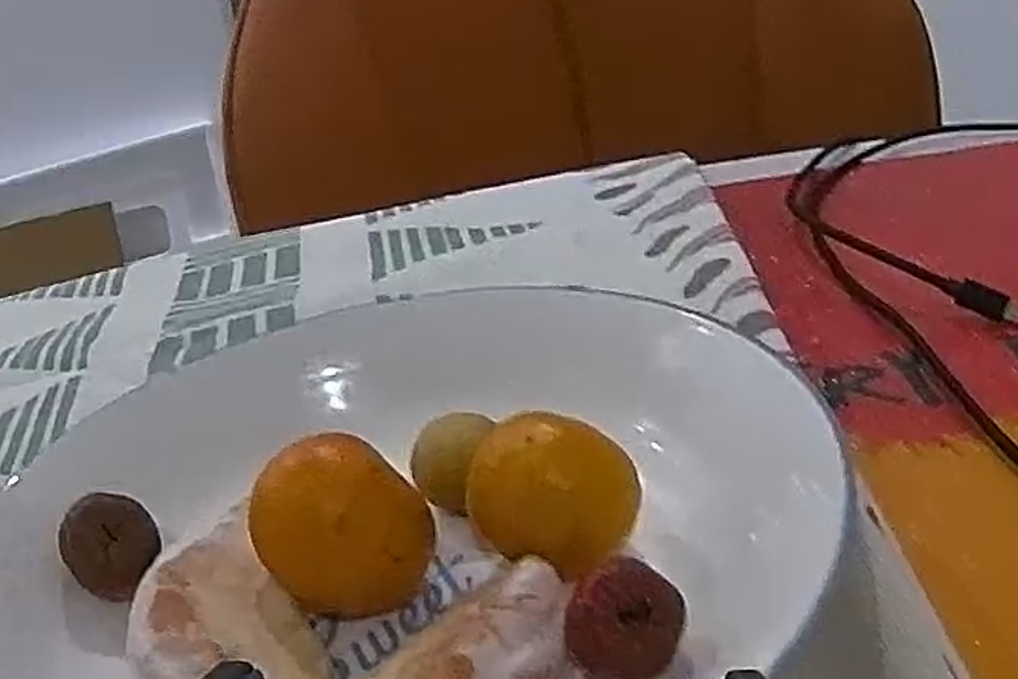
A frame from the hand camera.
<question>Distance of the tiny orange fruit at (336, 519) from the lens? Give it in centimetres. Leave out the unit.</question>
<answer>24.9</answer>
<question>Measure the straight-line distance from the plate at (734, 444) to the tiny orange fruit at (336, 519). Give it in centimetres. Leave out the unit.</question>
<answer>9.1</answer>
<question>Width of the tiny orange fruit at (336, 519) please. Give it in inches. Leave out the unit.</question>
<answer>1.8</answer>
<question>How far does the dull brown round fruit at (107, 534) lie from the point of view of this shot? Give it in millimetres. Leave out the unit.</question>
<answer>270</answer>
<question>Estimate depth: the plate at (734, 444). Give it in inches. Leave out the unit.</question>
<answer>10.0</answer>
